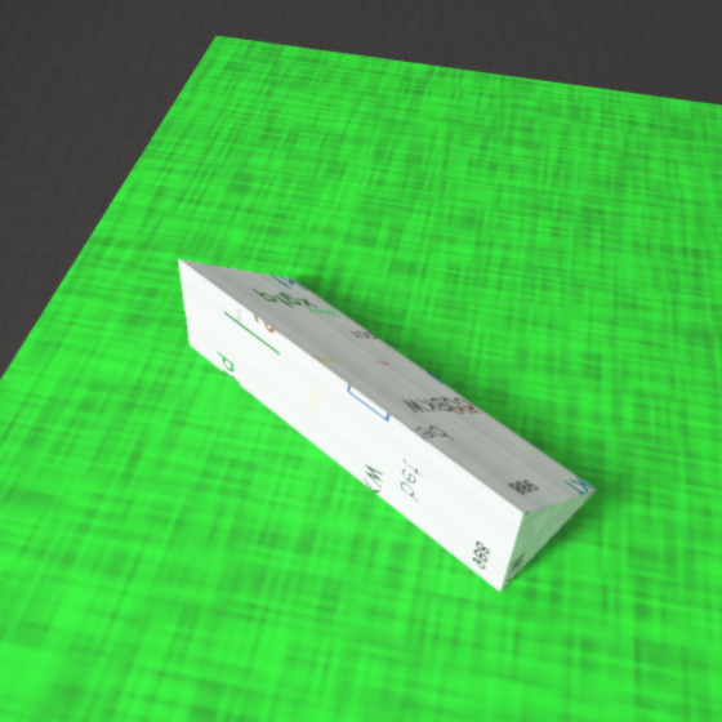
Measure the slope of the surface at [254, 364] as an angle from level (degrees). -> around 90 deg
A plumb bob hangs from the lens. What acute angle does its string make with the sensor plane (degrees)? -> around 47 deg
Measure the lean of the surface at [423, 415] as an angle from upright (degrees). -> around 52 deg
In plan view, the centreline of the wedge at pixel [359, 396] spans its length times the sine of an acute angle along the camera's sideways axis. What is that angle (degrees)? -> around 49 deg
